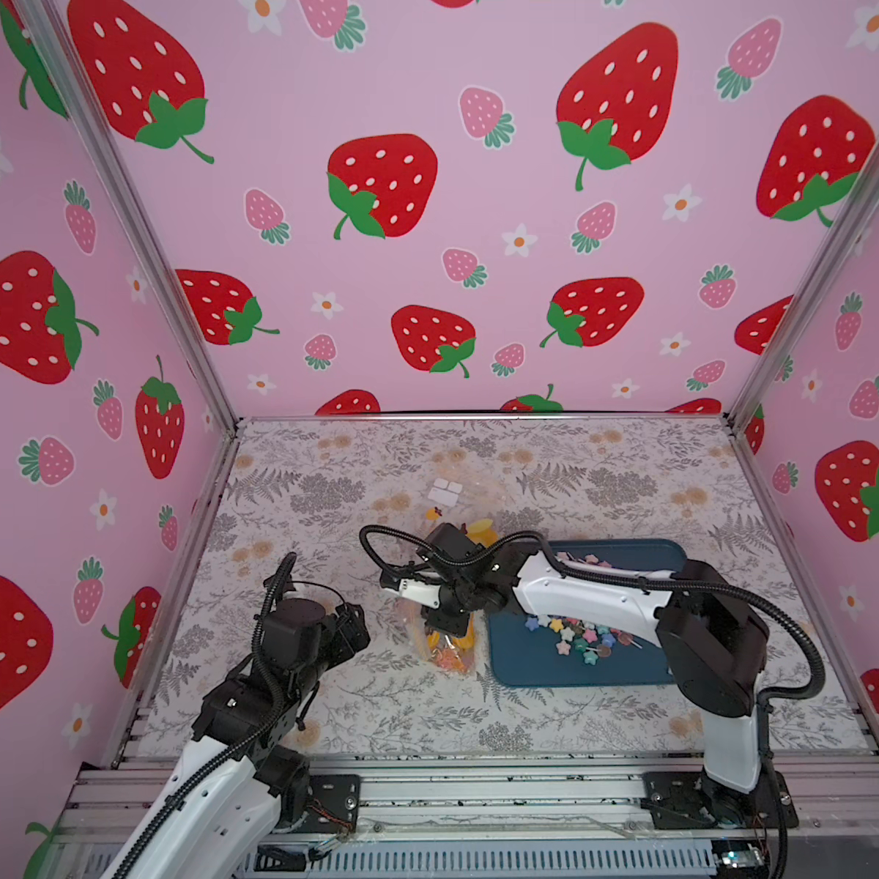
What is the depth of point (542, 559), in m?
0.636
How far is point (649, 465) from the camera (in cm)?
116.5
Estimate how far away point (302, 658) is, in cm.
61.3
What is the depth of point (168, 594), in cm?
101.4
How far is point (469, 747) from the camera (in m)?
0.807
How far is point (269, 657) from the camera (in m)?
0.595
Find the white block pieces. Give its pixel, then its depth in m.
(442, 491), 1.067 m
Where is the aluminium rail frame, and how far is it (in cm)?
(405, 800), 77.2 cm
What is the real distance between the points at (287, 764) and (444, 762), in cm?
26.1
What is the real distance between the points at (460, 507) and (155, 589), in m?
0.590
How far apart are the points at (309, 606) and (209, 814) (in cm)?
22.0
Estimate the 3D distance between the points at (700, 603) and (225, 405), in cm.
106.2
